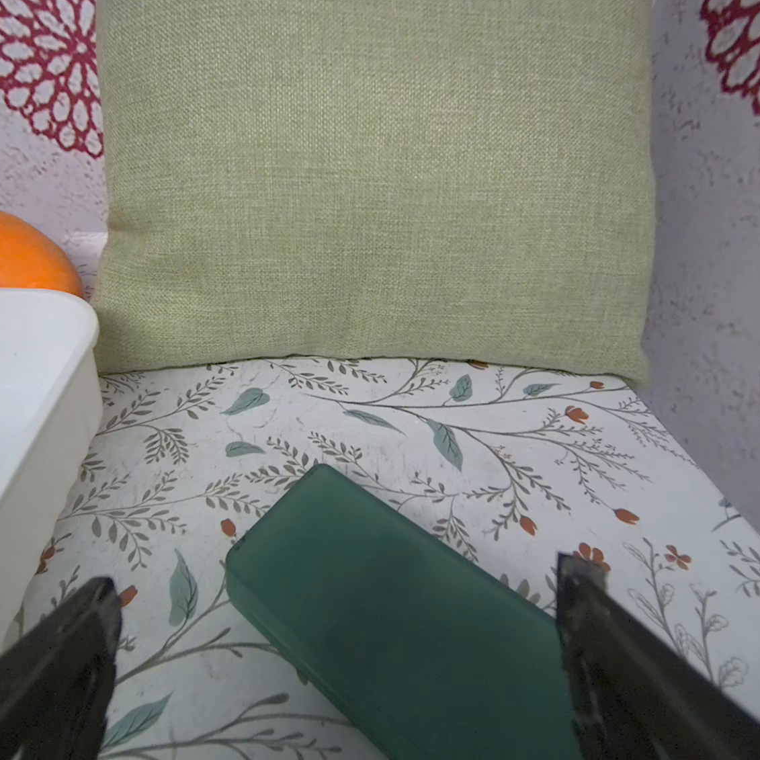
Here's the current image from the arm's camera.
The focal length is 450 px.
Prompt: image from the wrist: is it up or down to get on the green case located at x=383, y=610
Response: down

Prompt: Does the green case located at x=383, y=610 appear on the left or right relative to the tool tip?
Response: right

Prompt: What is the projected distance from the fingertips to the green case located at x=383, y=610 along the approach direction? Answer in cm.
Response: approximately 5.7 centimetres

